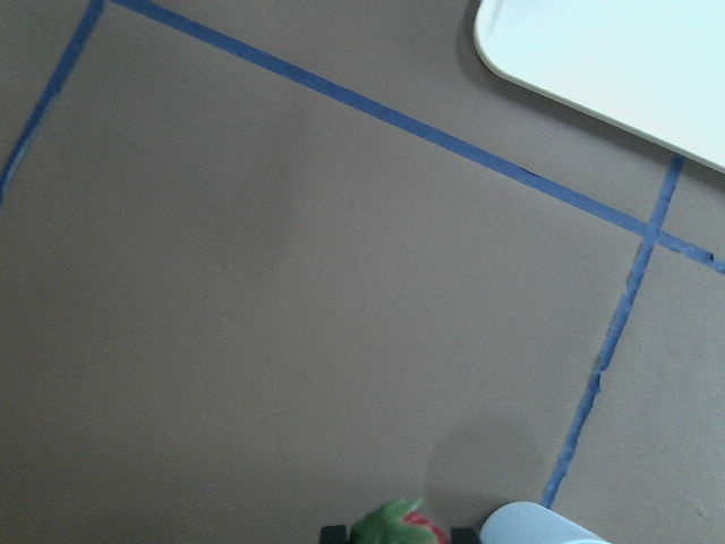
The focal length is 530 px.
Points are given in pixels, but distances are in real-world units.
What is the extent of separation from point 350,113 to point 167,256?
150 millimetres

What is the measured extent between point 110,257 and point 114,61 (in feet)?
0.41

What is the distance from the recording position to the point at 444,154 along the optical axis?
1.159ft

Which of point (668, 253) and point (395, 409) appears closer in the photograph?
point (395, 409)

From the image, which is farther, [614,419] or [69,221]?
[614,419]

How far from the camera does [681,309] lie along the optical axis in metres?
0.37

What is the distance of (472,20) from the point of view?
36.0cm

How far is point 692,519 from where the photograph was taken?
0.36 metres

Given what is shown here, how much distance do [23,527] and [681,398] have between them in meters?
0.43

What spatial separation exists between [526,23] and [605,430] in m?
0.28

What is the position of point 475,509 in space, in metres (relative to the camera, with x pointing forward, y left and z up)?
(0.344, -0.073, -0.153)

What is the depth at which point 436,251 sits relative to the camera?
0.35 meters

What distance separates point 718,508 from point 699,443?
47mm

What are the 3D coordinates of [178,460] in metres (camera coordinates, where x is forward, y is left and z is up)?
(0.325, 0.114, -0.115)

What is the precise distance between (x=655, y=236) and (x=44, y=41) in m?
0.42

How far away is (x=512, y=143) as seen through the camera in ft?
1.18

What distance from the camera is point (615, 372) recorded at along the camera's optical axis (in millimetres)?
359

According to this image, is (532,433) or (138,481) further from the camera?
(532,433)

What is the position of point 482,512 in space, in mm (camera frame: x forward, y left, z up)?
(344, -78, -155)

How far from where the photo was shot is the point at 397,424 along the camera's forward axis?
34.1cm

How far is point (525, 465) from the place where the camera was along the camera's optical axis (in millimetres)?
349
